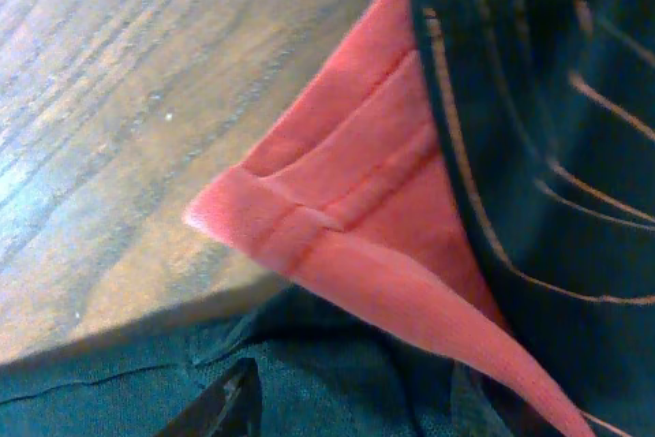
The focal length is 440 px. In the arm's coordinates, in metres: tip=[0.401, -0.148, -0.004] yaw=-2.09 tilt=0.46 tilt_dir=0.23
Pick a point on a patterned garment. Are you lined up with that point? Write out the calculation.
Patterned garment: pixel (635, 191)
Where the gripper would land: (370, 372)
Offset right in the image ~ 0.053 m
Offset up in the image ~ 0.043 m
Image right, in the arm's axes = (cos(yaw), sin(yaw)) = (cos(-2.09), sin(-2.09)) = (-0.496, -0.868)
Image up, in the arm's axes = (-sin(yaw), cos(yaw)) = (0.868, -0.496)
Move = offset right * image right + offset up * image up = 0.053 * (-0.496, -0.868) + 0.043 * (0.868, -0.496) = (0.011, -0.067) m
Goal = tip + move = (0.401, -0.148) + (0.011, -0.067) = (0.412, -0.215) m
Length of the move = sqrt(0.011**2 + (-0.067)**2) = 0.068 m
Lined up (within 0.02 m)? 0.068 >= 0.02, so no
